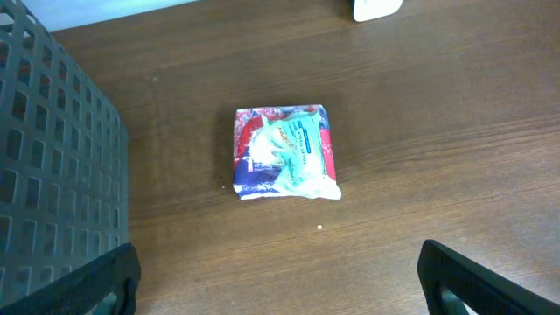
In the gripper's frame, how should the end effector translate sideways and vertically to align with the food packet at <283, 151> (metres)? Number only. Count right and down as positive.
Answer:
(0.003, 0.078)
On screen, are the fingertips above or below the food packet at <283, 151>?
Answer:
below
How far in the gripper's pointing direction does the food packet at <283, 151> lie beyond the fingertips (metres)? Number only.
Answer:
0.255
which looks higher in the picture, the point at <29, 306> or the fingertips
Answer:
the fingertips
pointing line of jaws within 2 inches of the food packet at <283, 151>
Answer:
nope
